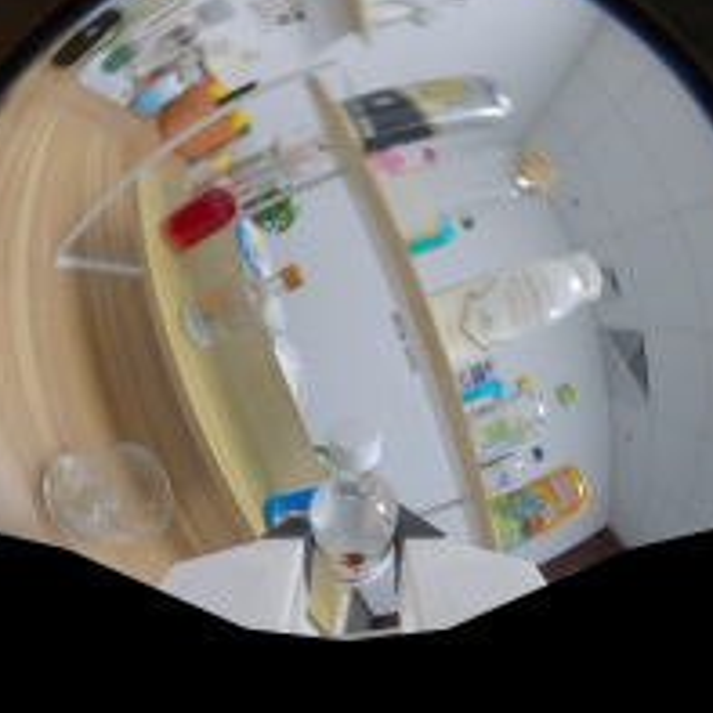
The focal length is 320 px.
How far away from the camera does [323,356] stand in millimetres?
2064

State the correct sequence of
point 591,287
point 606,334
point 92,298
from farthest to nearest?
point 606,334 > point 92,298 > point 591,287

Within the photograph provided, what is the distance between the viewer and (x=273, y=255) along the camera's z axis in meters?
2.030

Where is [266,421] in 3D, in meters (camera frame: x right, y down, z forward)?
(-0.089, 0.065, 0.300)

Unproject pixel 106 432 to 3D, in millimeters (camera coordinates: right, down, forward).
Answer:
(-260, 80, 246)

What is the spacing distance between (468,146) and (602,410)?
225.5 centimetres

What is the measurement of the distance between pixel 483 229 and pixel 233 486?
7.047 ft

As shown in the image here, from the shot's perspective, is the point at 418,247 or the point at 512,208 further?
the point at 512,208

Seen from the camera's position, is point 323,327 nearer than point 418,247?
No

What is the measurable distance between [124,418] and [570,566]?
11.288 ft

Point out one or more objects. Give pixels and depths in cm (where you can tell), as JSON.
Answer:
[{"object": "brown stopper", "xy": [291, 276], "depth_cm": 21.5}, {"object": "empty clear glass bowl-shaped cup", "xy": [106, 490]}, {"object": "white cap", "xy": [588, 276], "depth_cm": 18.5}, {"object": "light wooden counter", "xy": [34, 313]}, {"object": "red-and-white label", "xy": [349, 562]}]

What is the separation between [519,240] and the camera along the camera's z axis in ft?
6.141

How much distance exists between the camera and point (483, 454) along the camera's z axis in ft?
0.679

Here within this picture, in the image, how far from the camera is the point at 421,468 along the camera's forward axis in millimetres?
2078

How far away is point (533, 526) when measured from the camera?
0.199 meters

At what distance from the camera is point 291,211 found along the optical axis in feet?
4.353

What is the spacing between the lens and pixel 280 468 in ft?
0.948

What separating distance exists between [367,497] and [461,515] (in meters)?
2.443
